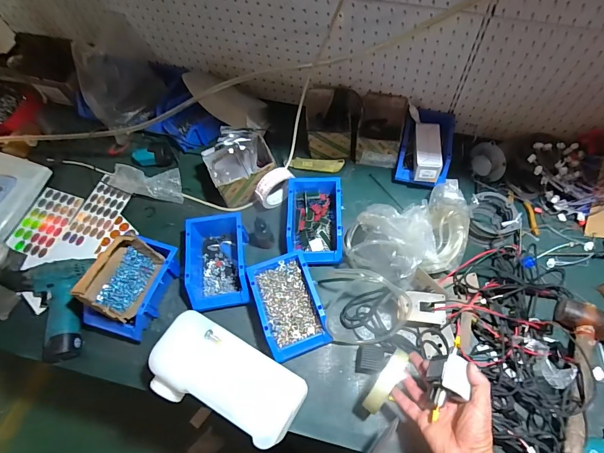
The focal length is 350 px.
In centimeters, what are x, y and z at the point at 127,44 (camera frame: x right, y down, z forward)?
(-42.8, -45.6, 92.0)

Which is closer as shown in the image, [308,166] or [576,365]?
[576,365]

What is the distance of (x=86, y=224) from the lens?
87.8cm

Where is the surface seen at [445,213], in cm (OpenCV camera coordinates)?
(29.8, -2.7, 69.5)

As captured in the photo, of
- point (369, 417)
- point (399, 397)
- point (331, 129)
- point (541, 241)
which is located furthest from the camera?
point (331, 129)

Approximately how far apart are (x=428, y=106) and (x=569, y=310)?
20.66 inches

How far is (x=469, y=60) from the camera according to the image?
0.68 m

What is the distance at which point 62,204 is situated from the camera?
2.953 feet

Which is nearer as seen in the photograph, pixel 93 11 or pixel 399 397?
pixel 399 397

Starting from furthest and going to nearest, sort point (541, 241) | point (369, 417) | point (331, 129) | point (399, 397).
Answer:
point (331, 129) > point (541, 241) > point (369, 417) > point (399, 397)

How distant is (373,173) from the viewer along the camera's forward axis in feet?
2.74

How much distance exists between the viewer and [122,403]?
124.7cm

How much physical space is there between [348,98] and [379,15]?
180 millimetres

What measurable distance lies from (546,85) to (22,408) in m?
1.78

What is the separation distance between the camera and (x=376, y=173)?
2.741ft

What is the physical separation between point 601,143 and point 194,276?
923 millimetres

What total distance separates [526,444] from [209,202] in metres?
0.79

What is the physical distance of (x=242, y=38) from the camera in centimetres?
82.3

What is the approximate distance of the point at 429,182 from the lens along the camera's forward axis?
2.554 feet

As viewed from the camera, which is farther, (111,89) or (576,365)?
(111,89)

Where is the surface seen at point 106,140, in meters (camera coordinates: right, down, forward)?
(-0.499, -0.221, 0.959)

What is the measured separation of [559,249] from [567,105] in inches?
12.22

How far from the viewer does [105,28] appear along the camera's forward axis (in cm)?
89.8
